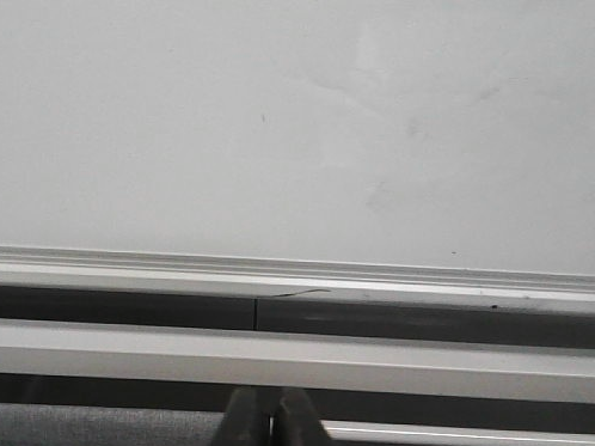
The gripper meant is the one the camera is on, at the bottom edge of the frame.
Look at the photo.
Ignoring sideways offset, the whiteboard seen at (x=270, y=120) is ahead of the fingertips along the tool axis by 12 cm.
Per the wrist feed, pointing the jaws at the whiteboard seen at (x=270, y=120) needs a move up.
